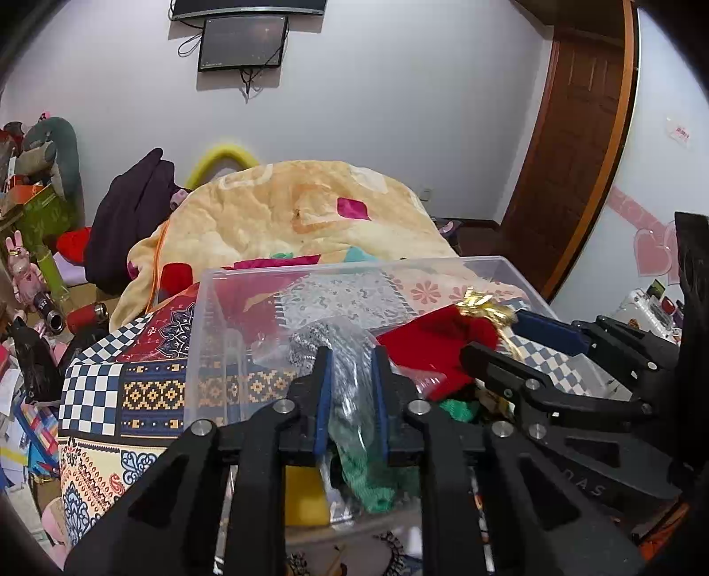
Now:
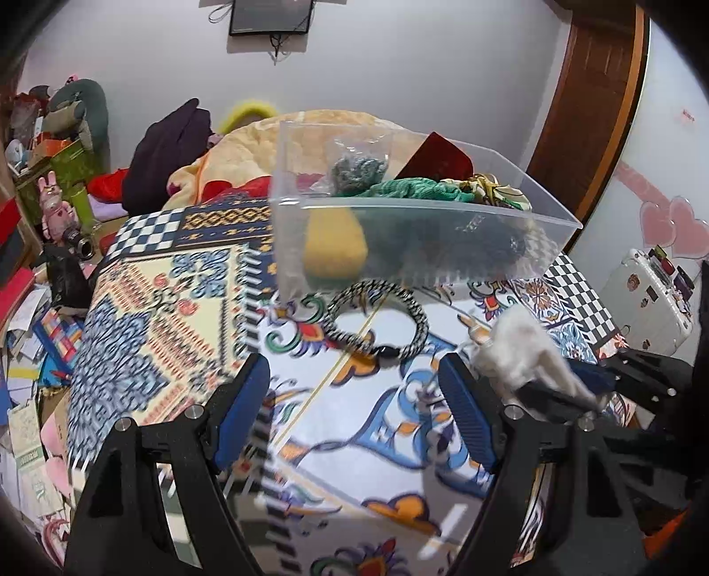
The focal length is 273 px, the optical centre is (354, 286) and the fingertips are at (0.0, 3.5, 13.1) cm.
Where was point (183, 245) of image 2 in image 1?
[127, 435]
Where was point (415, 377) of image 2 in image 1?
out of view
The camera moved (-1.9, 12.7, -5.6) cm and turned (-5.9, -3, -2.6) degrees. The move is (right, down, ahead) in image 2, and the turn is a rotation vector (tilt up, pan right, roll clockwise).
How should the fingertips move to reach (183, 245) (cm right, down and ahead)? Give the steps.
Match in image 1: (127, 435)
Lens distortion: too large to triangulate
Depth by eye ≈ 20.2 cm
Right of the camera ≈ -14.9 cm
Down from the camera ≈ -3.6 cm
From the fingertips = (right, down, depth) - fingertips = (-14.9, -3.6, 20.2) - (0.0, 3.5, 13.1) = (-14.9, -7.1, 7.1) cm
Would the fingertips close on that exact spot? no
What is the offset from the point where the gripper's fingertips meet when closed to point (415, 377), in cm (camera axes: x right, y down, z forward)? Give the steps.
Match in image 1: out of view, so can't triangulate
Depth by eye ≈ 15.1 cm
Right of the camera ≈ 3.6 cm
Down from the camera ≈ 5.4 cm
From the fingertips = (right, down, depth) - fingertips = (3.6, 5.4, 15.1) - (0.0, 3.5, 13.1) = (3.6, 1.9, 2.0) cm
Would the fingertips close on that exact spot? no
